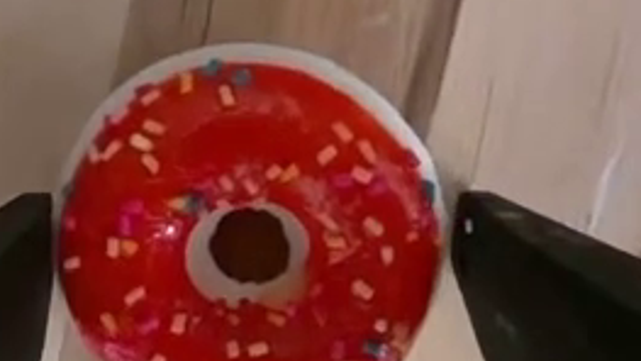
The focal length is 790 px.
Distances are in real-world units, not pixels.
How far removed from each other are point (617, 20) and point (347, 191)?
1.90 inches

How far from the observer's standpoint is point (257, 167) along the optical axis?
0.10 meters

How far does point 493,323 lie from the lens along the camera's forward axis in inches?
4.04

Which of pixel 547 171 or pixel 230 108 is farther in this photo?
pixel 547 171

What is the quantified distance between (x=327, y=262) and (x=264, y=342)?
0.51 inches

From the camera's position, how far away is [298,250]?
0.10m

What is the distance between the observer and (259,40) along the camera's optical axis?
0.11 meters

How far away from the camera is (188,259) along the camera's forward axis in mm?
103

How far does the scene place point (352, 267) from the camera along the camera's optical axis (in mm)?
102

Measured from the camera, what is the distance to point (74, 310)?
10.3 centimetres

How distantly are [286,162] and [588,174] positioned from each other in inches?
1.94

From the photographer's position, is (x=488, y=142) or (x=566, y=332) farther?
(x=488, y=142)

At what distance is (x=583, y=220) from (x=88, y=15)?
0.257ft

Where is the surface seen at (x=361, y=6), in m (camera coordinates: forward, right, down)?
(0.114, 0.006, -0.025)

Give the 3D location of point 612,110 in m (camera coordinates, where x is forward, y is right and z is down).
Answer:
(0.121, 0.041, -0.010)

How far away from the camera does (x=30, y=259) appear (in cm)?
9.1

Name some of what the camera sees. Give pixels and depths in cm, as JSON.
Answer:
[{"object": "red sprinkled donut", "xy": [249, 245], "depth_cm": 10.4}]
